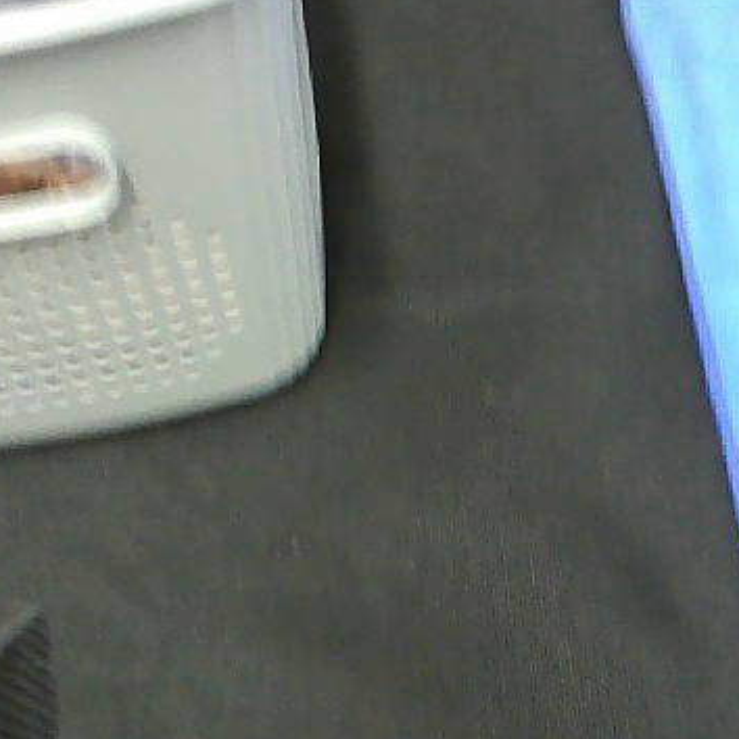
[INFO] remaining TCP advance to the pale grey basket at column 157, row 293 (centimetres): 26.6
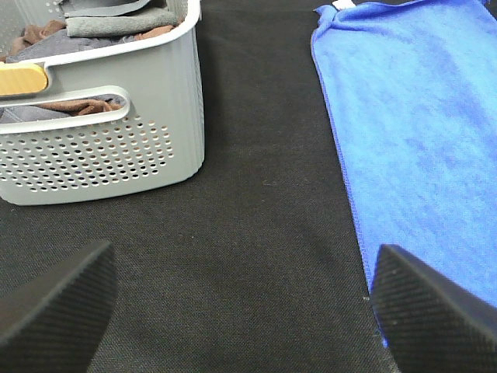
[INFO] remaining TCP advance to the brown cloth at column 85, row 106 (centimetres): 35.7
